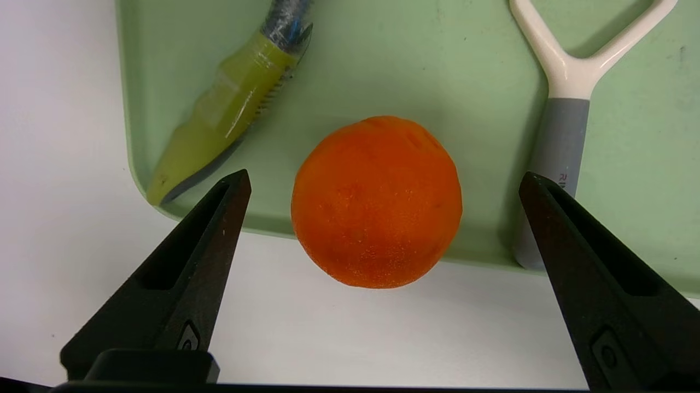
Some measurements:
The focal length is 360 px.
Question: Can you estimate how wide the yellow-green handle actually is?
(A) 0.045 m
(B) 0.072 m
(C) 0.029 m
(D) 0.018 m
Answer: C

